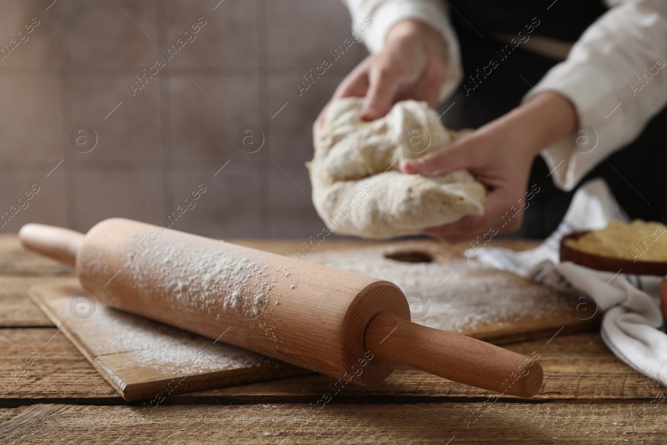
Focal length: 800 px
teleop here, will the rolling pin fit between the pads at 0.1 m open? yes
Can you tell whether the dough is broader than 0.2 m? no
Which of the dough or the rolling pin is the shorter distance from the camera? rolling pin
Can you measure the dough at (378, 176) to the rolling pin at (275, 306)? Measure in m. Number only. 0.176
